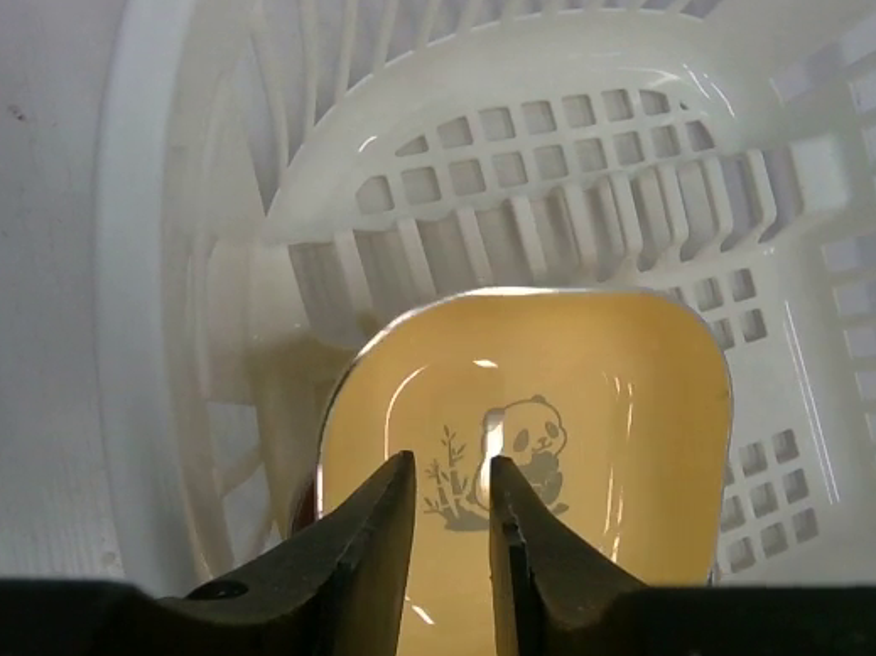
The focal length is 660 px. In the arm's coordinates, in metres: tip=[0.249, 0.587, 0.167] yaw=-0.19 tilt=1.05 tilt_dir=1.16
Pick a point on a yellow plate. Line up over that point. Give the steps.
Yellow plate: pixel (613, 437)
Spot straight below the gripper: (349, 470)
Gap right in the image ≈ 0.087 m
Gap up in the image ≈ 0.013 m
Image right, in the arm's axes = (cos(yaw), sin(yaw)) = (cos(-0.19), sin(-0.19)) = (0.982, -0.189)
Image up, in the arm's axes = (-sin(yaw), cos(yaw)) = (0.189, 0.982)
Move = gap right * image right + gap up * image up = 0.087 * (0.982, -0.189) + 0.013 * (0.189, 0.982) = (0.088, -0.004) m
Goal = tip + move = (0.249, 0.587) + (0.088, -0.004) = (0.337, 0.583) m
Length of the move = sqrt(0.088^2 + (-0.004)^2) = 0.088 m
Lined up to begin with (within 0.02 m)? 0.088 >= 0.02, so no
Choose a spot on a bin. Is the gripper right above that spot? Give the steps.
Bin: pixel (512, 167)
Spot straight below the gripper: (349, 470)
Gap right in the image ≈ 0.068 m
Gap up in the image ≈ 0.138 m
Image right, in the arm's axes = (cos(yaw), sin(yaw)) = (cos(-0.19), sin(-0.19)) = (0.982, -0.189)
Image up, in the arm's axes = (-sin(yaw), cos(yaw)) = (0.189, 0.982)
Move = gap right * image right + gap up * image up = 0.068 * (0.982, -0.189) + 0.138 * (0.189, 0.982) = (0.093, 0.123) m
Goal = tip + move = (0.249, 0.587) + (0.093, 0.123) = (0.342, 0.710) m
Length of the move = sqrt(0.093^2 + 0.123^2) = 0.154 m
Lined up (within 0.02 m)? 0.154 >= 0.02, so no
